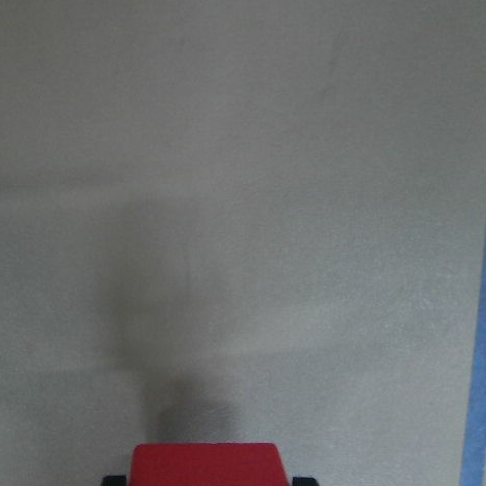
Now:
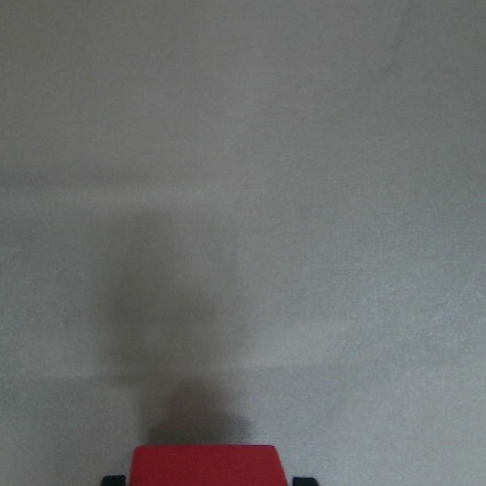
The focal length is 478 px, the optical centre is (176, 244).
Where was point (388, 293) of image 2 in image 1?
[368, 279]
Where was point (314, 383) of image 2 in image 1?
[305, 368]
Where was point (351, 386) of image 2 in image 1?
[340, 369]
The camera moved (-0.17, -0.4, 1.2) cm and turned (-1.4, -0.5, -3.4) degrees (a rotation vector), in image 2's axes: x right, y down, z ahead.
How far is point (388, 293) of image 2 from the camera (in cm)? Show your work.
In image 1: (368, 279)
Lens distortion: small
Corrected for the turn = (368, 279) rotated by (1.4, 0.5, 3.4) degrees = (370, 279)
Shift in x = 370 − 388 = -18 px
Pixels from centre = 370 − 176 = 194 px
Depth = (focal length × move right − pixels from centre × move ahead) / shift = (478 × (-0.17) − 194 × 1.2) / (-18) = (-81.26 − 232.8) / (-18) = -314.06 / (-18) = 17.4 cm
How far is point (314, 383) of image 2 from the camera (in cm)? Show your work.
In image 1: (305, 368)
Lens distortion: small
Corrected for the turn = (305, 368) rotated by (1.4, 0.5, 3.4) degrees = (301, 363)
Shift in y = 363 − 383 = -20 px
Pixels from centre = 363 − 244 = 119 px
Depth = (focal length × move down − pixels from centre × move ahead) / shift = (478 × (-0.4) − 119 × 1.2) / (-20) = (-191.2 − 142.8) / (-20) = -334 / (-20) = 16.7 cm
